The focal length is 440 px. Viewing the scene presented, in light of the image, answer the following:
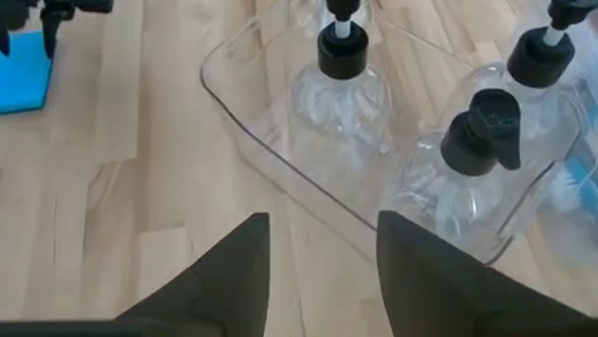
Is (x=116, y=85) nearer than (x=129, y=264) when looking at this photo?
No

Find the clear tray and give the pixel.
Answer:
(260, 131)

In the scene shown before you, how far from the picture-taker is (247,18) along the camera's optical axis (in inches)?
20.08

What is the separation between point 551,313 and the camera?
62 mm

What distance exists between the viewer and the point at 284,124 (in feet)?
1.439

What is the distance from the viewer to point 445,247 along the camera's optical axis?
8.6 centimetres

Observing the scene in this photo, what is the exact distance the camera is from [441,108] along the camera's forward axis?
0.446m

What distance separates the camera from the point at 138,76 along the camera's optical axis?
47.3 cm

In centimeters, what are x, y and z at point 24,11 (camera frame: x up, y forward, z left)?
(12.9, 34.4, 22.5)

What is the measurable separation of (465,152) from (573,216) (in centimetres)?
21.5

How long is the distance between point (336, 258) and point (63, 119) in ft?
1.033

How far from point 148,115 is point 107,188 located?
0.286 ft

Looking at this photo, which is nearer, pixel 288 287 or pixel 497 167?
pixel 497 167

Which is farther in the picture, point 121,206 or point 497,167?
point 121,206

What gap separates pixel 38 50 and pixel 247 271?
1.691 feet

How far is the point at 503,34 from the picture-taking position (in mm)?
490

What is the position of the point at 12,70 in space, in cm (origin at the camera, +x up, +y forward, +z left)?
(10.7, 46.2, 31.4)

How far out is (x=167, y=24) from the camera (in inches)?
19.99
